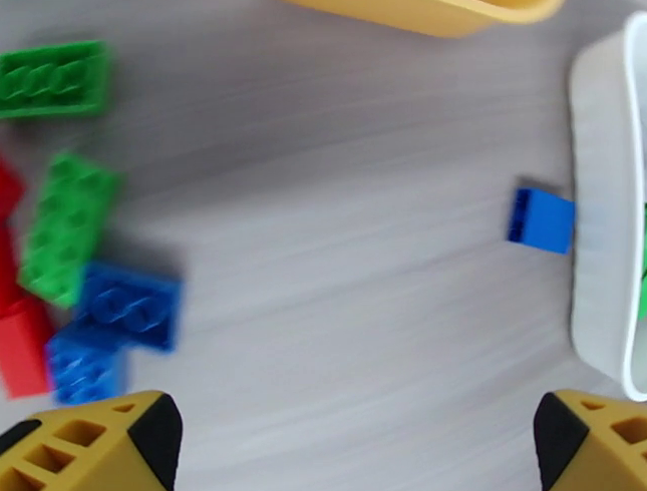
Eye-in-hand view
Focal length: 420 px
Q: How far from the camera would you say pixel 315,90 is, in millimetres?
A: 195
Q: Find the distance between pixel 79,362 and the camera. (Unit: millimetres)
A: 143
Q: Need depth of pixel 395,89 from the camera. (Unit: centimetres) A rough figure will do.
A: 20
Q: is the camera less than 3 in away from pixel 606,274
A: Nope
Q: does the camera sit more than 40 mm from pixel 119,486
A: Yep
